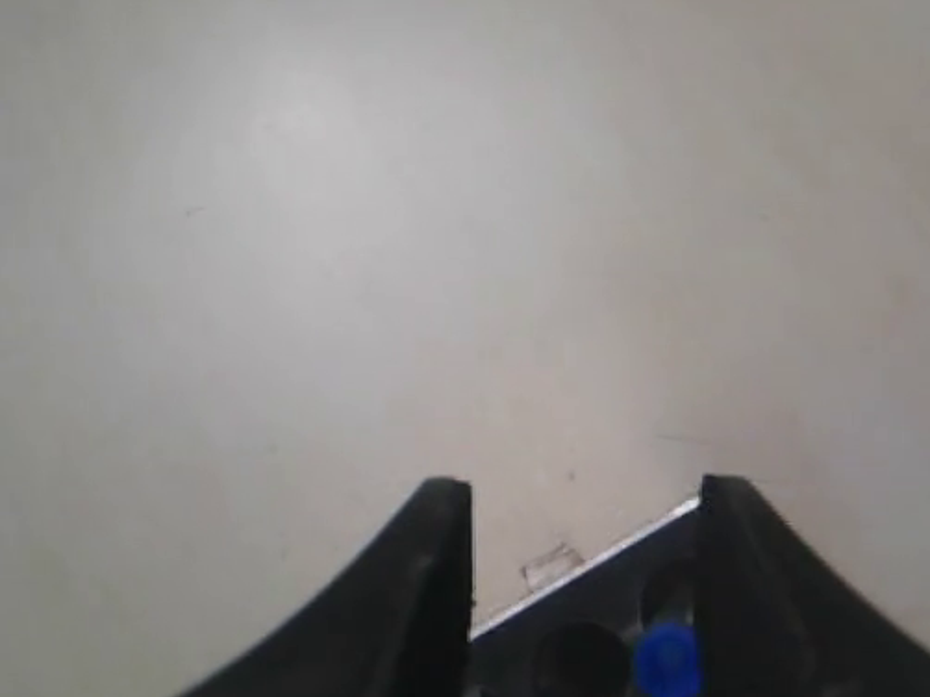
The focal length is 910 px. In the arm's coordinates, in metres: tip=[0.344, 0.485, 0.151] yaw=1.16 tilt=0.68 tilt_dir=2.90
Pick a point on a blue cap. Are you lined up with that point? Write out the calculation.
Blue cap: at (667, 664)
Going straight down, the gripper lands at: (625, 563)
Gap right in the image ≈ 0.009 m
Gap up in the image ≈ -0.017 m
Image right, in the arm's axes = (cos(yaw), sin(yaw)) = (cos(1.16), sin(1.16)) = (0.399, 0.917)
Image up, in the arm's axes = (-sin(yaw), cos(yaw)) = (-0.917, 0.399)
Move = gap right * image right + gap up * image up = 0.009 * (0.399, 0.917) + (-0.017) * (-0.917, 0.399) = (0.019, 0.001) m
Goal = tip + move = (0.344, 0.485) + (0.019, 0.001) = (0.363, 0.486) m
Distance to move = sqrt(0.019^2 + 0.001^2) = 0.019 m
Lined up (within 0.02 m)? 0.019 < 0.02, so yes
